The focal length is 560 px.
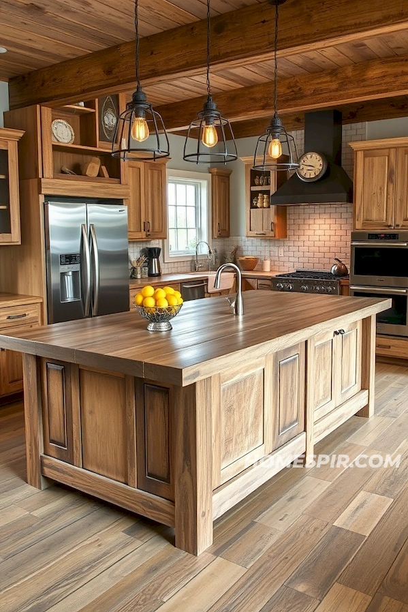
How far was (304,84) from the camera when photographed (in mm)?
5288

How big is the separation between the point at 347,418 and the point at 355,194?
3.03 meters

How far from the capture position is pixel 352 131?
6.83 m

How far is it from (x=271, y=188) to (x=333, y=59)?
258 centimetres

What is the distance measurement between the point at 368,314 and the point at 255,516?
183 centimetres

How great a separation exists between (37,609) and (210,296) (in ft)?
17.1

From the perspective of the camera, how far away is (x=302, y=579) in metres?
2.37

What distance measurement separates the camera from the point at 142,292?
124 inches

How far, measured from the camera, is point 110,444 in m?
2.95

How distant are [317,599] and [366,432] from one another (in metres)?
2.09

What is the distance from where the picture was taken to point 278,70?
521cm

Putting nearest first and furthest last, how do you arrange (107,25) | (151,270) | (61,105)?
1. (107,25)
2. (61,105)
3. (151,270)

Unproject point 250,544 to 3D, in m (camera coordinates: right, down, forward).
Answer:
(0.22, 1.13, 2.65)

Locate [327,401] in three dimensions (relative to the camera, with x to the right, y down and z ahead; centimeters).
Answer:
(86, 67, 388)

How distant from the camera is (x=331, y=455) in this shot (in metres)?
3.74

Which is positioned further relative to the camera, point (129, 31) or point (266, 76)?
point (266, 76)

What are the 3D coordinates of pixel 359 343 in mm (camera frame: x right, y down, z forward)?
(1222, 297, 4398)

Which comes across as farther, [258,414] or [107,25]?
[107,25]

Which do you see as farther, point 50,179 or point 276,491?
point 50,179

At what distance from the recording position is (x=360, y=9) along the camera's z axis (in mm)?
3181

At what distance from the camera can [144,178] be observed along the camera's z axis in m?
6.53

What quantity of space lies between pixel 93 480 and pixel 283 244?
17.4 ft

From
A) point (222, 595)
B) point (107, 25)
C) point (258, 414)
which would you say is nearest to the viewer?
point (222, 595)
